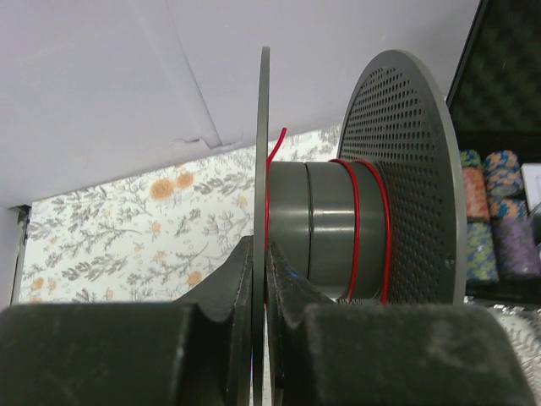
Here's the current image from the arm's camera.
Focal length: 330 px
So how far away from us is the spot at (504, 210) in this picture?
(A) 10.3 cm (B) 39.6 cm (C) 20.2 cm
(B) 39.6 cm
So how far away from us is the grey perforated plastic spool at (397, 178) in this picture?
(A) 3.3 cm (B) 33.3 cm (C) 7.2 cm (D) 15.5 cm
(D) 15.5 cm
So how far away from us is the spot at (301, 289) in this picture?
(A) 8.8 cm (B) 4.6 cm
(A) 8.8 cm
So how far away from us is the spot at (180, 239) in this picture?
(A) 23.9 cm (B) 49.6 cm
(B) 49.6 cm
